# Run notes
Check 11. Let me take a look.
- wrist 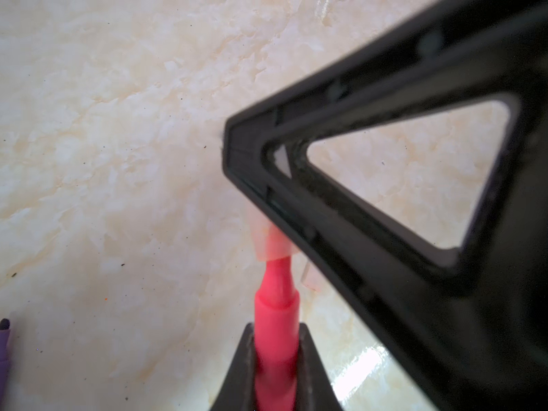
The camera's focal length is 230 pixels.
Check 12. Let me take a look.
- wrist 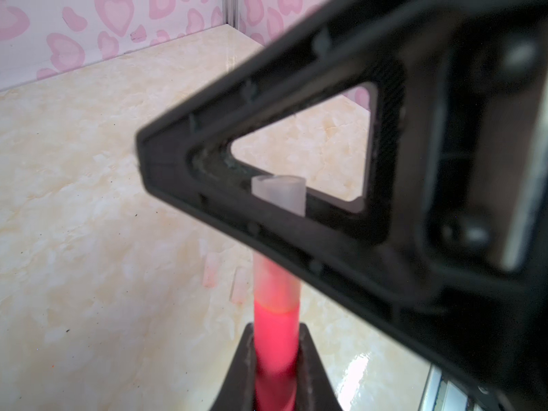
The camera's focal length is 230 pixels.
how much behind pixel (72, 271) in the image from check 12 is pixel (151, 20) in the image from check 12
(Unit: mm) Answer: 266 mm
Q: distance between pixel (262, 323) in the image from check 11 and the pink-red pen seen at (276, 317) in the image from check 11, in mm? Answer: 5 mm
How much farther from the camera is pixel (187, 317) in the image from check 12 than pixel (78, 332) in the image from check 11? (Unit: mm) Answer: 67 mm
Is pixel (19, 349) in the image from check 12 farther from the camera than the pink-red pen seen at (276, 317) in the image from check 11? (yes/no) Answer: yes
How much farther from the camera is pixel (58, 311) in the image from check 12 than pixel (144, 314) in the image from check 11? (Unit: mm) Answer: 43 mm
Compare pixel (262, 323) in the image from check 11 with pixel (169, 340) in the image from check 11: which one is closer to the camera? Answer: pixel (262, 323) in the image from check 11
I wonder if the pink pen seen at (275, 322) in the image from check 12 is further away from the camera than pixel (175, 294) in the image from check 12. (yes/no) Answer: no
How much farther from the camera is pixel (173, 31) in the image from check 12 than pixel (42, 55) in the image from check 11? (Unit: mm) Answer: 304 mm
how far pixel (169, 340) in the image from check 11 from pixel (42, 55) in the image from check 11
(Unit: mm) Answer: 328 mm
